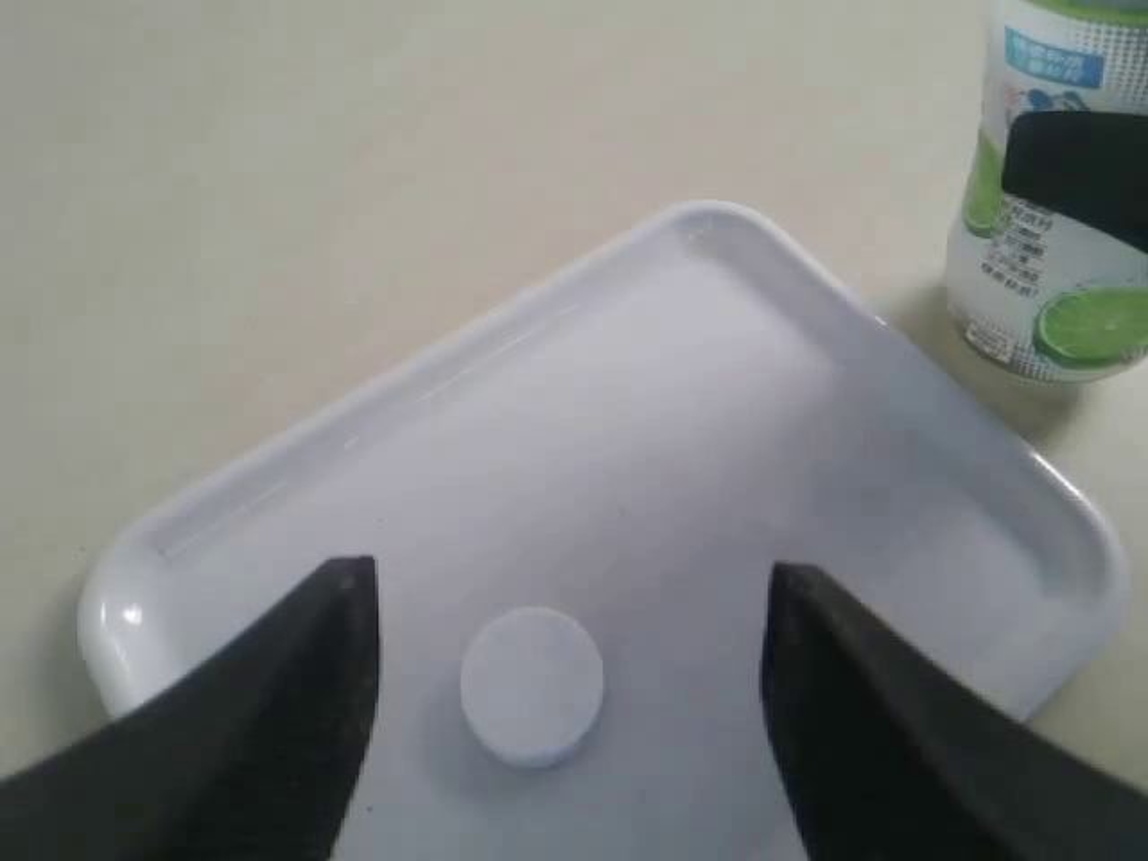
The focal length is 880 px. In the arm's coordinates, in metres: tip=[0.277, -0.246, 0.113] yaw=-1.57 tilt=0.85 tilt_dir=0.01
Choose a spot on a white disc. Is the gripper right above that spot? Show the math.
White disc: pixel (531, 664)
Going straight down, the gripper lands at: (579, 741)
Gap right in the image ≈ -0.014 m
Gap up in the image ≈ 0.020 m
Image right, in the arm's axes = (cos(yaw), sin(yaw)) = (cos(-1.57), sin(-1.57)) = (0.001, -1.000)
Image up, in the arm's axes = (-sin(yaw), cos(yaw)) = (1.000, 0.001)
Move = gap right · image right + gap up · image up = -0.014 · (0.001, -1.000) + 0.020 · (1.000, 0.001) = (0.020, 0.014) m
New position = tip + move = (0.277, -0.246) + (0.020, 0.014) = (0.297, -0.232) m
Distance to move = √(0.020² + 0.014²) = 0.024 m
Lined up (within 0.02 m)? 0.024 ≥ 0.02, so no
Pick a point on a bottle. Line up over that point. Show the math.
Bottle: pixel (1046, 273)
Going straight down, the gripper lands at: (579, 741)
Gap right in the image ≈ 0.129 m
Gap up in the image ≈ 0.117 m
Image right, in the arm's axes = (cos(yaw), sin(yaw)) = (cos(-1.57), sin(-1.57)) = (0.001, -1.000)
Image up, in the arm's axes = (-sin(yaw), cos(yaw)) = (1.000, 0.001)
Move = gap right · image right + gap up · image up = 0.129 · (0.001, -1.000) + 0.117 · (1.000, 0.001) = (0.117, -0.129) m
New position = tip + move = (0.277, -0.246) + (0.117, -0.129) = (0.394, -0.375) m
Distance to move = √(0.117² + (-0.129)²) = 0.174 m
Lined up before the move (within 0.02 m)? 0.174 ≥ 0.02, so no
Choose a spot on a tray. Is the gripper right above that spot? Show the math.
Tray: pixel (687, 413)
Going straight down, the gripper lands at: (579, 741)
Gap right in the image ≈ 0.036 m
Gap up in the image ≈ 0.105 m
Image right, in the arm's axes = (cos(yaw), sin(yaw)) = (cos(-1.57), sin(-1.57)) = (0.001, -1.000)
Image up, in the arm's axes = (-sin(yaw), cos(yaw)) = (1.000, 0.001)
Move = gap right · image right + gap up · image up = 0.036 · (0.001, -1.000) + 0.105 · (1.000, 0.001) = (0.105, -0.036) m
New position = tip + move = (0.277, -0.246) + (0.105, -0.036) = (0.382, -0.282) m
Distance to move = √(0.105² + (-0.036)²) = 0.111 m
Lined up (within 0.02 m)? 0.111 ≥ 0.02, so no
